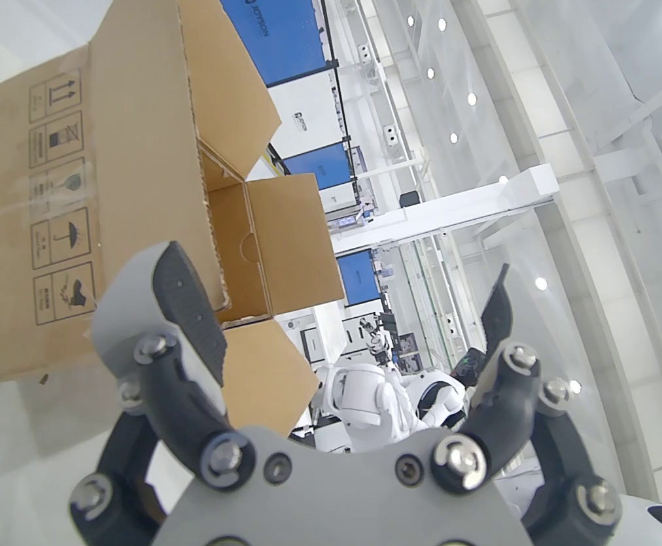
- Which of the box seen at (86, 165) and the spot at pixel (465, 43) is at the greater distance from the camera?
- In this photo, of the box seen at (86, 165) and the spot at pixel (465, 43), the more distant one is the spot at pixel (465, 43).
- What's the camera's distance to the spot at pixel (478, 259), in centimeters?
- In this image, the depth of the spot at pixel (478, 259) is roughly 669.9 centimeters.
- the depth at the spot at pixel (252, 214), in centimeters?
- The distance between the lens and the spot at pixel (252, 214) is 50.0 centimeters.
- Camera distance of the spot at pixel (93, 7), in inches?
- The depth of the spot at pixel (93, 7) is 52.9 inches.
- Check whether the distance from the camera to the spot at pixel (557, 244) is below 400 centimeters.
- no
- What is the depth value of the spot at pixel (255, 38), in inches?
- The z-distance from the camera to the spot at pixel (255, 38) is 92.3 inches.
